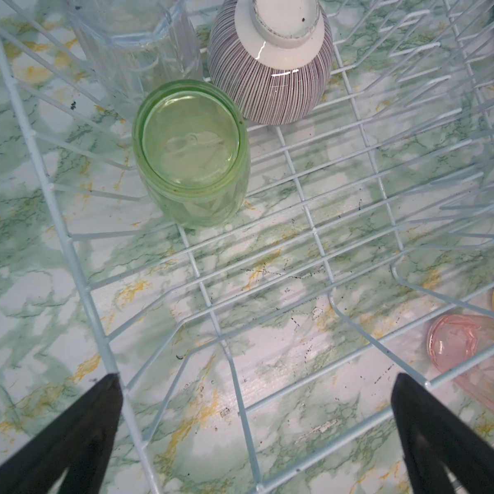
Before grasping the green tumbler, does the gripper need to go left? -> Yes
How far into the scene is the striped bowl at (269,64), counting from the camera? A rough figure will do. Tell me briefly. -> Approximately 21 cm.
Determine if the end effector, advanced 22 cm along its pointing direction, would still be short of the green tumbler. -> No
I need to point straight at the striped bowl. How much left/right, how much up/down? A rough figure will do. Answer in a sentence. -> Shift 1 cm right and 10 cm up.
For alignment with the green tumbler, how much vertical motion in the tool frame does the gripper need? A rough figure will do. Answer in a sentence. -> Shift 5 cm up to line up.
